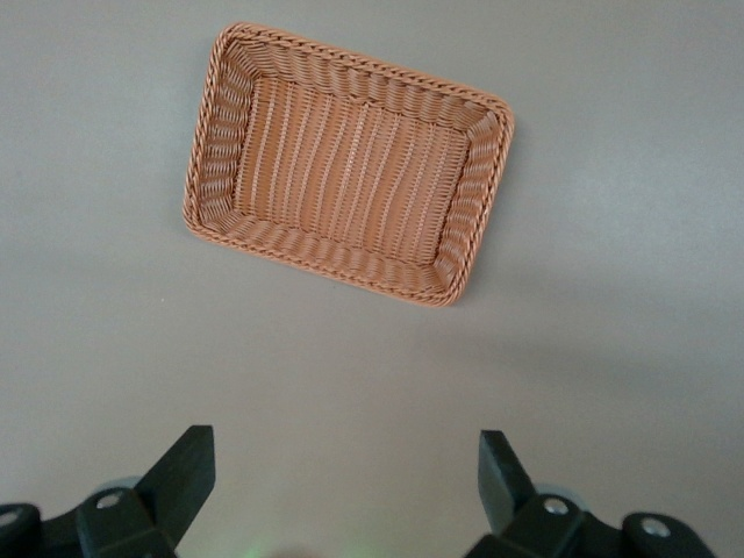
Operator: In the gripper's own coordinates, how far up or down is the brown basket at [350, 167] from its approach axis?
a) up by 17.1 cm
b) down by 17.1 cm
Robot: a) up by 17.1 cm
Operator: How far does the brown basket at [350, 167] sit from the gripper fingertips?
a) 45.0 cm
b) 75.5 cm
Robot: a) 45.0 cm
